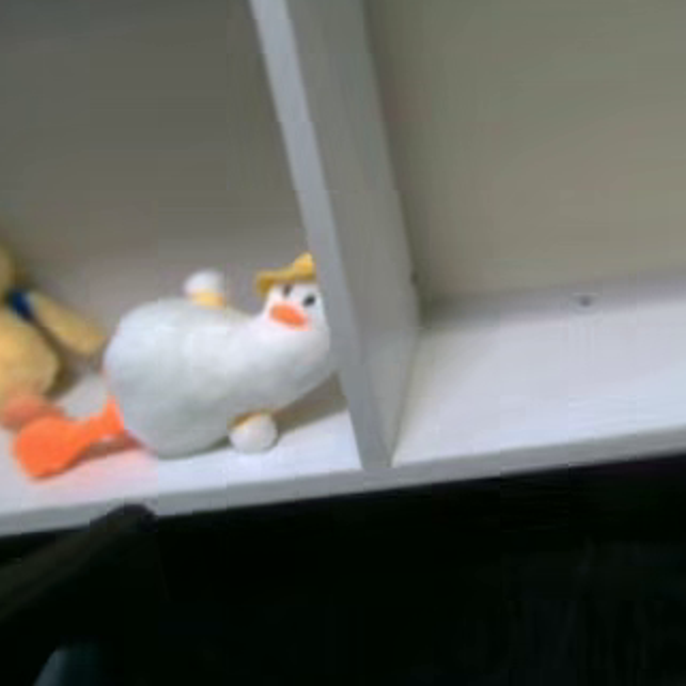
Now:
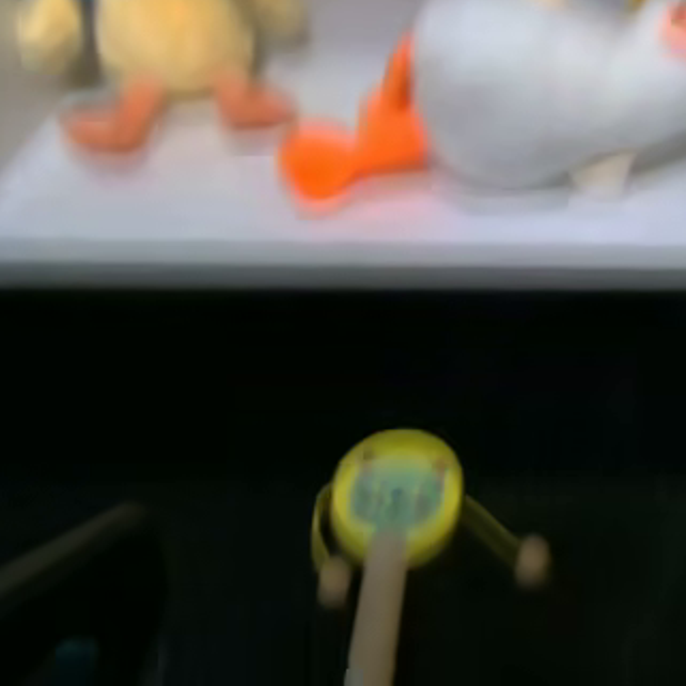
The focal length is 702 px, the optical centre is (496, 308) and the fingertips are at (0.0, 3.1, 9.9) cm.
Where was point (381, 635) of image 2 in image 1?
out of view
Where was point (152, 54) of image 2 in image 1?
out of view
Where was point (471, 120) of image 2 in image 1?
[130, 401]
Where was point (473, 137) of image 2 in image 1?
[136, 414]
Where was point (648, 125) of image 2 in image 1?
[261, 390]
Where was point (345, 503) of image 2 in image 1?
out of view
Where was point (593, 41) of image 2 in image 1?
[213, 336]
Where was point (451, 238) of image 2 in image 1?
[130, 489]
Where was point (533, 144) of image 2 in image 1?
[179, 413]
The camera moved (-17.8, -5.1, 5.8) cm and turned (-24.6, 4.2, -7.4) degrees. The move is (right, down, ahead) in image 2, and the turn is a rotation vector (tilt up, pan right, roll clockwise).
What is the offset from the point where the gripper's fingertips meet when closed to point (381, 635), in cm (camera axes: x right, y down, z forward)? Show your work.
Same point in image 1: out of view, so can't triangulate
Depth ≈ 22.1 cm
Right of the camera = (x - centre x) * depth / focal length = (381 - 496) * 22.1 / 702 = -3.6 cm
Down from the camera = (y - centre y) * depth / focal length = (635 - 308) * 22.1 / 702 = 10.3 cm
Offset = (right, down, depth) - fingertips = (-3.6, 10.3, 22.1) - (0.0, 3.1, 9.9) = (-3.6, 7.2, 12.2) cm
Would the fingertips close on that exact spot? no
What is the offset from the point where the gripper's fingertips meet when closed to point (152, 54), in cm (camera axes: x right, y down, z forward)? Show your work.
Same point in image 1: out of view, so can't triangulate
Depth ≈ 27.9 cm
Right of the camera ≈ -13.8 cm
Down from the camera ≈ -10.2 cm
Offset = (right, down, depth) - fingertips = (-13.8, -10.2, 27.9) - (0.0, 3.1, 9.9) = (-13.8, -13.3, 18.0) cm
Would the fingertips close on that exact spot? no
